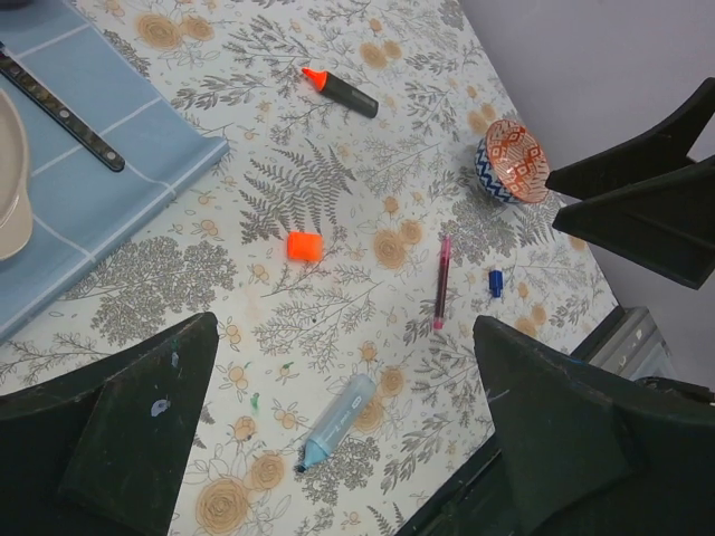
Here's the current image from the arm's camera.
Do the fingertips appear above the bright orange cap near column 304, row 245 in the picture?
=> No
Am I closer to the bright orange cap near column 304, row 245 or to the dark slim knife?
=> The bright orange cap
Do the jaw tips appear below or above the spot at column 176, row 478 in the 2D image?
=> Above
